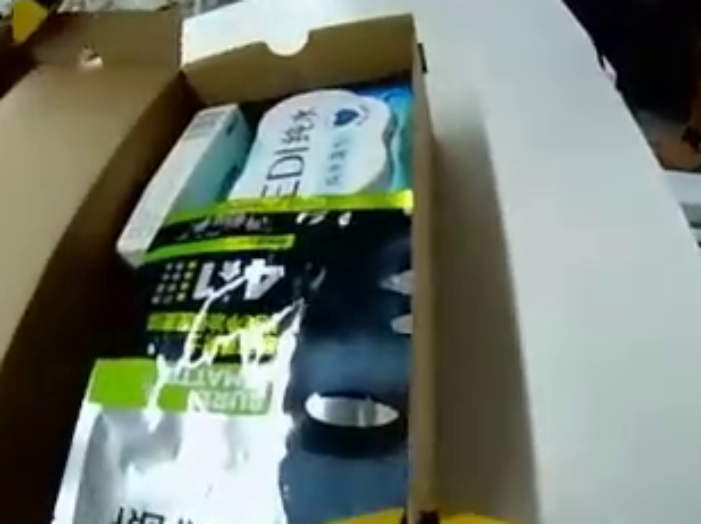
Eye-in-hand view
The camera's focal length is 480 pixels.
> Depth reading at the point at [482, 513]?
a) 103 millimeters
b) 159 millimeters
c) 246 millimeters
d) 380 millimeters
b) 159 millimeters
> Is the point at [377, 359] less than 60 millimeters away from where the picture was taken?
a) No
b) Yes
a) No
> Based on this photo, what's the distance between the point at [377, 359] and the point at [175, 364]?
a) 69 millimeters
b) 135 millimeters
a) 69 millimeters
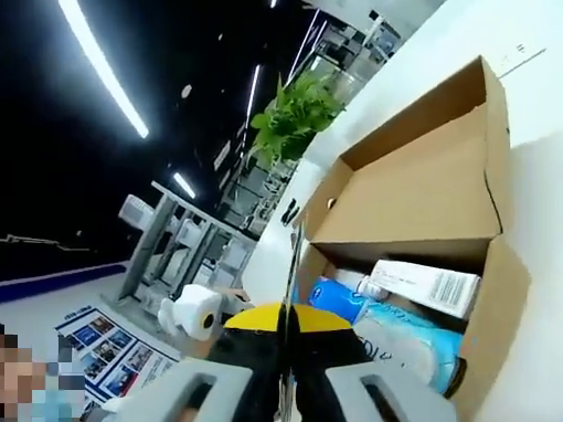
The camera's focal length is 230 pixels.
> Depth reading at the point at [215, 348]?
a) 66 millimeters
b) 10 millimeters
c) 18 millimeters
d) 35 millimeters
a) 66 millimeters
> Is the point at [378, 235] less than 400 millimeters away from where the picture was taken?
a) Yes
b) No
a) Yes
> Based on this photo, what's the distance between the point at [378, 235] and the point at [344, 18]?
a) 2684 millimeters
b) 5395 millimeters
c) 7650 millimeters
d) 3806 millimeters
b) 5395 millimeters
